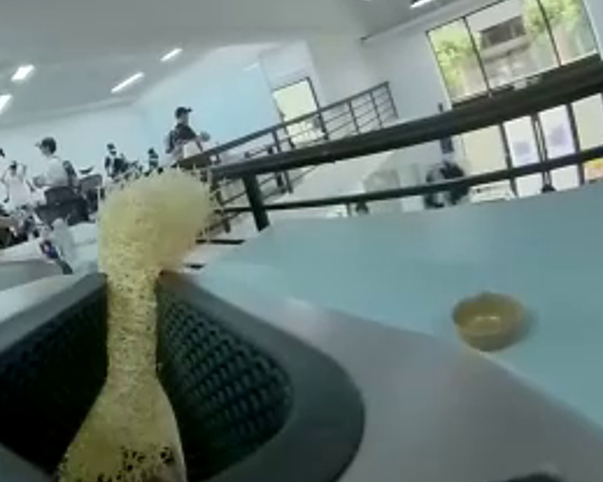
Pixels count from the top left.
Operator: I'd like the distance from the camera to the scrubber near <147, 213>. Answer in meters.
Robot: 0.10 meters
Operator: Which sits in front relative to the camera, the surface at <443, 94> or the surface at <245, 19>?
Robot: the surface at <245, 19>
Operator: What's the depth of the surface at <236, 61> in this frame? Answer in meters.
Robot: 5.67 meters
